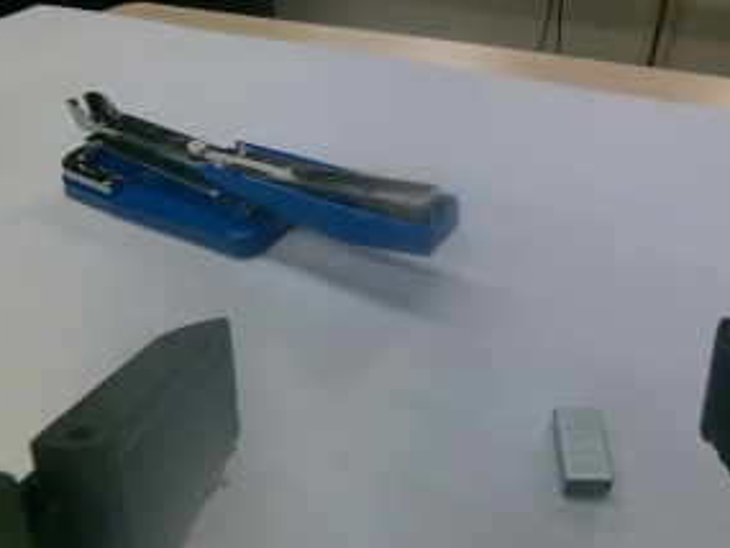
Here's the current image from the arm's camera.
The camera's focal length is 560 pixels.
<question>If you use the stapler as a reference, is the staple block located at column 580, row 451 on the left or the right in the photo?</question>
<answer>right</answer>
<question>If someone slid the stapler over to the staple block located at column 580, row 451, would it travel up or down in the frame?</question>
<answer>down</answer>
